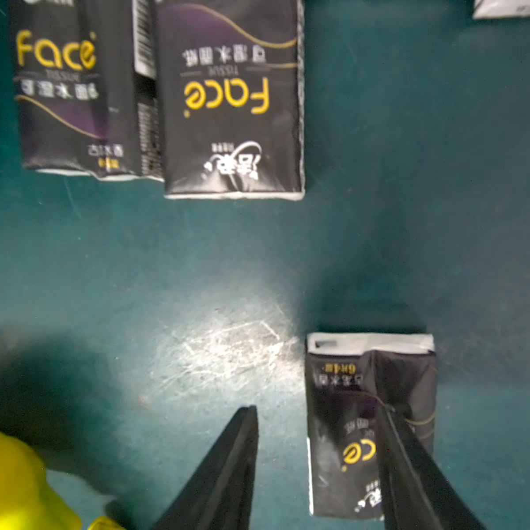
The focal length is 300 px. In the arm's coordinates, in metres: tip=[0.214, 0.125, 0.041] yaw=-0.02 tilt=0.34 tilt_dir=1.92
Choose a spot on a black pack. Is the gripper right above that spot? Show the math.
Black pack: pixel (84, 63)
Going straight down, the gripper lands at: (309, 409)
Error right in the picture ≈ -0.075 m
Error up in the picture ≈ 0.109 m
Picture right, in the arm's axes = (cos(yaw), sin(yaw)) = (cos(-0.02), sin(-0.02)) = (1.000, -0.020)
Picture up, in the arm's axes = (-sin(yaw), cos(yaw)) = (0.020, 1.000)
Move = error right × picture right + error up × picture up = -0.075 × (1.000, -0.020) + 0.109 × (0.020, 1.000) = (-0.073, 0.111) m
Goal = tip + move = (0.214, 0.125) + (-0.073, 0.111) = (0.141, 0.236) m
Distance to move = √((-0.073)² + 0.111²) = 0.133 m
Lined up (within 0.02 m)? 0.133 ≥ 0.02, so no
